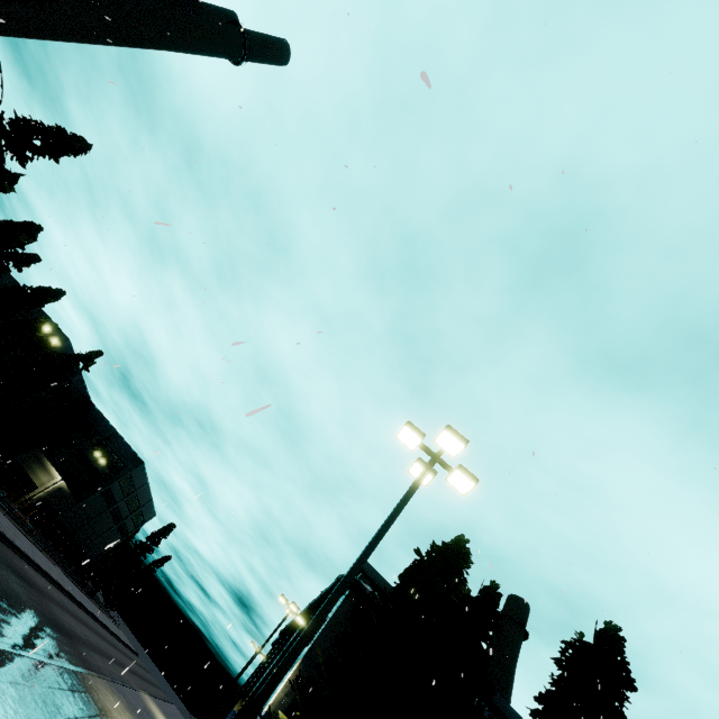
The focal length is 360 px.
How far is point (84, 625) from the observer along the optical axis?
34.0 meters

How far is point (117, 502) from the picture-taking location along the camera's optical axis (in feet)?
206

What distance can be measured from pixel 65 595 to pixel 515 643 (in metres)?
44.2

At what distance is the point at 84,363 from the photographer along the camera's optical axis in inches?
1658

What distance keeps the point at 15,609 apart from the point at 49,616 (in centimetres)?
828

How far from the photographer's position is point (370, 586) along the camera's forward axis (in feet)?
93.9

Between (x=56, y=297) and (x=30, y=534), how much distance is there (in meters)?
27.8

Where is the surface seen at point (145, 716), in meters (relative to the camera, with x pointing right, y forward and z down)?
(-16.70, 28.05, 27.83)

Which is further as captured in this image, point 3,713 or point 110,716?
point 110,716

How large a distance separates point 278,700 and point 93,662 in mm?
14317

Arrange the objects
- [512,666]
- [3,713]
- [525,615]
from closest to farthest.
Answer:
[3,713]
[512,666]
[525,615]

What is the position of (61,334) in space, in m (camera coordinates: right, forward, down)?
(-45.24, 54.53, -3.83)

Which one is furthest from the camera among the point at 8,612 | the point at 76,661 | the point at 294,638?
the point at 294,638

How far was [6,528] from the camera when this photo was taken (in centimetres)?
2739

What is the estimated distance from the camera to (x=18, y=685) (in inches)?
409

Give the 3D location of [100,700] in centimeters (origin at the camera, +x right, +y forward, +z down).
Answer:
(-1316, 1827, 1732)

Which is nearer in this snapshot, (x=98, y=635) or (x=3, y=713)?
(x=3, y=713)

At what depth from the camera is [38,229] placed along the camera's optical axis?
147ft

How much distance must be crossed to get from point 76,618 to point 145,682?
96.2 ft

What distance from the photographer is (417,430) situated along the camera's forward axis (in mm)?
10031

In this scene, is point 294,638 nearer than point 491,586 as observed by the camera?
No

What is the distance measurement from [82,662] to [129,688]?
12.2 metres

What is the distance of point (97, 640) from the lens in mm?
34500
